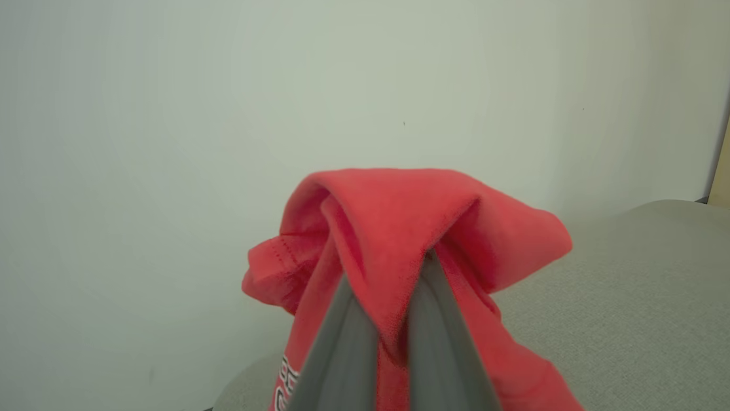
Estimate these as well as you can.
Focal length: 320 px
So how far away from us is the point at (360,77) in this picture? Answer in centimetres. 59.6 centimetres
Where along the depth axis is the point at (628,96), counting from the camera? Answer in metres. 0.739 metres
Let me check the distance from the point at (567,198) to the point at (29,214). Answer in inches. 43.1 inches
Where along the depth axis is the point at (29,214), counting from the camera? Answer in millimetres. 530 millimetres
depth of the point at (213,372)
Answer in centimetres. 70.8 centimetres
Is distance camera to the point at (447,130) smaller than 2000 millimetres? yes
